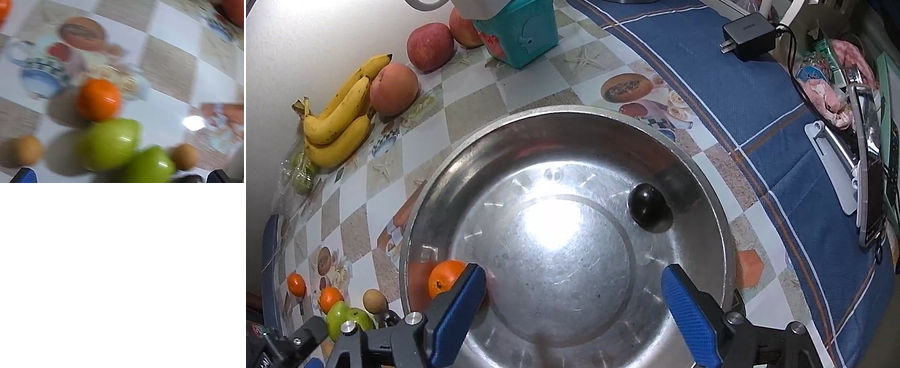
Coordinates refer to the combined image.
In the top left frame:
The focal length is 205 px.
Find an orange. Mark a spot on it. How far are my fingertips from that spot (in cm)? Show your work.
Where the fingertips would meet: at (119, 162), depth ≈ 13.1 cm
Orange: at (99, 99), depth ≈ 15.6 cm
Forward = object depth - fingertip depth = 15.6 - 13.1 = 2.5 cm
Right of the fingertips ≈ -1.6 cm
Down from the fingertips ≈ -4.3 cm
Total distance = √(forward² + right² + down²) = √(2.5² + (-1.6)² + (-4.3)²) = 5.2 cm
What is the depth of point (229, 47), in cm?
25.0
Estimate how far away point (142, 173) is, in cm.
14.7
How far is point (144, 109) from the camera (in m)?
0.195
